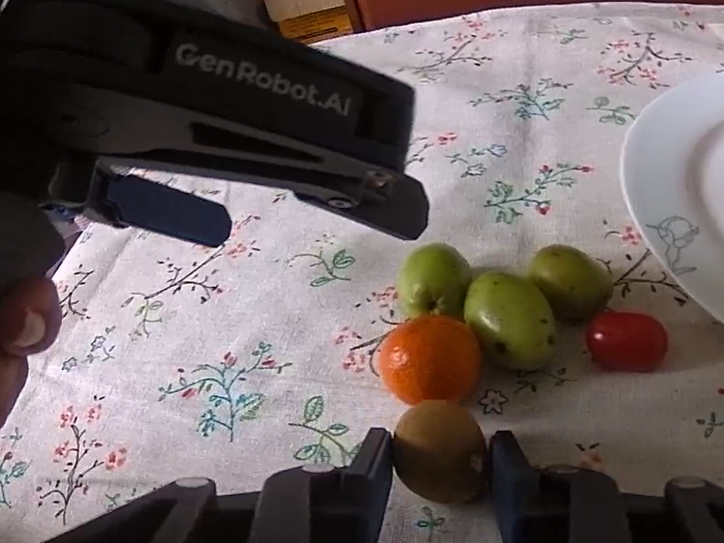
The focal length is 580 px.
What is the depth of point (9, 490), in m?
0.197
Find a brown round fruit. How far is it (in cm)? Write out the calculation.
Position in the image: (439, 442)
Opposite edges: (439, 400), (439, 503)
Size in the image = 503 - 400 = 103 px
Real size ≈ 2.6 cm
Depth = focal length * real size / size in the image = 580 * 2.6 / 103 = 14.6 cm
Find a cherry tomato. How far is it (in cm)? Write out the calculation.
Position in the image: (625, 340)
Opposite edges: (625, 370), (628, 312)
Size in the image = sqrt((628 - 625)^2 + (370 - 312)^2) = 58 px
Real size ≈ 1.9 cm
Depth = focal length * real size / size in the image = 580 * 1.9 / 58 = 19.0 cm
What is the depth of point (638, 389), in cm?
17.7
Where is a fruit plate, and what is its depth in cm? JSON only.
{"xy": [715, 239], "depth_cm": 20.3}
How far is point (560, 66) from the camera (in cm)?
32.2
